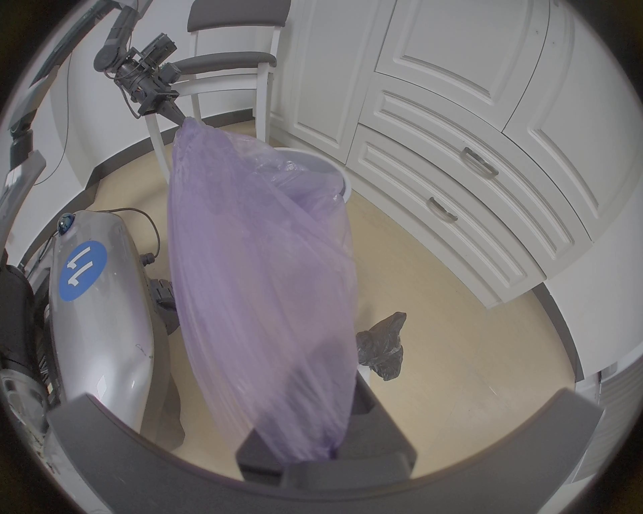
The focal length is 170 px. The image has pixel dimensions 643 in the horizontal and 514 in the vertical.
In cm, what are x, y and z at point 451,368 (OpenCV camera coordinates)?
(36.1, 30.6, 36.0)

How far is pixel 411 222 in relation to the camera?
1.915ft

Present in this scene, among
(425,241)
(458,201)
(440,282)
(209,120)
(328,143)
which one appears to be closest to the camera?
(458,201)

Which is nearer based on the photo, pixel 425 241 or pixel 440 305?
pixel 440 305

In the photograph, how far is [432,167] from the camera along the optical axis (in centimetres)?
42.3

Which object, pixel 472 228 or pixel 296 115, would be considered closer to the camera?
pixel 472 228

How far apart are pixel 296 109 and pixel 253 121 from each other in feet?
2.120

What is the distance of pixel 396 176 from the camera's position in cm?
52.6

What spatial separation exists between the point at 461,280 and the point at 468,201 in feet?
0.966

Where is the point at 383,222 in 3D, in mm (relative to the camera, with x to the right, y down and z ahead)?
(233, -132, 624)

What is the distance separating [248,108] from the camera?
3.162 feet

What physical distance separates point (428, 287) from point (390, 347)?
35.7 cm

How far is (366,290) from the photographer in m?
0.454

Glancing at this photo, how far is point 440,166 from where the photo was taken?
40.1 centimetres

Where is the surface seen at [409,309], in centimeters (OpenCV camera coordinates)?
(24.5, 14.4, 44.3)

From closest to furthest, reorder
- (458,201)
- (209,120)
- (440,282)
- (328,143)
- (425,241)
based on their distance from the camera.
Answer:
(458,201), (440,282), (425,241), (328,143), (209,120)

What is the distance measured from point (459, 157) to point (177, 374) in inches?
33.59

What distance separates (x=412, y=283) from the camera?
0.493 metres

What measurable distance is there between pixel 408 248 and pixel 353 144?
0.433 metres

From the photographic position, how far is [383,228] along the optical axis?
607 millimetres

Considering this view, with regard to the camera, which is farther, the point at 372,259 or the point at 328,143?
the point at 328,143

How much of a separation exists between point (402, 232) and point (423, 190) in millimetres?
176

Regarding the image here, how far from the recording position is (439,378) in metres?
0.342
